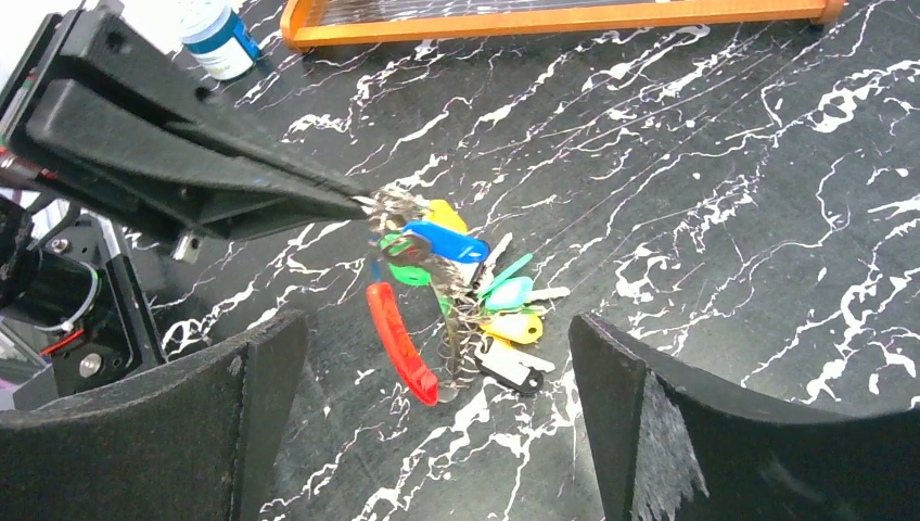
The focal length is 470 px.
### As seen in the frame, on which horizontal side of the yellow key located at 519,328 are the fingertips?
left

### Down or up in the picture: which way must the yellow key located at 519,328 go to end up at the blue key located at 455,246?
up

